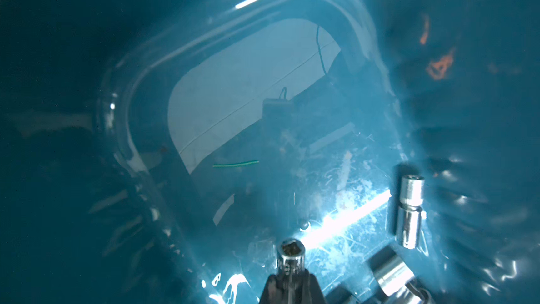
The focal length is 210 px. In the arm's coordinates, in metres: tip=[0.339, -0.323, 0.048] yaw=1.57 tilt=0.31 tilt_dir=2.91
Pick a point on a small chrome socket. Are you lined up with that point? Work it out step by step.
Small chrome socket: pixel (291, 258)
Going straight down, the gripper lands at: (291, 282)
Error right in the image ~ 0.000 m
Error up in the image ~ 0.016 m
Image right, in the arm's axes = (cos(yaw), sin(yaw)) = (cos(1.57), sin(1.57)) = (0.001, 1.000)
Image up, in the arm's axes = (-sin(yaw), cos(yaw)) = (-1.000, 0.001)
Move = error right * image right + error up * image up = 0.000 * (0.001, 1.000) + 0.016 * (-1.000, 0.001) = (-0.016, 0.000) m
Goal = tip + move = (0.339, -0.323) + (-0.016, 0.000) = (0.323, -0.323) m
Length of the move = sqrt((-0.016)**2 + 0.000**2) = 0.016 m
Lined up (within 0.02 m)? 0.016 < 0.02, so yes
